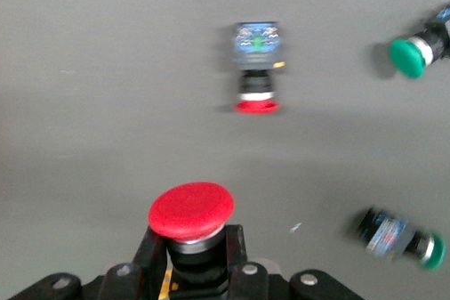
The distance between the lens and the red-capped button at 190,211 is 144mm.
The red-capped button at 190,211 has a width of 37mm.
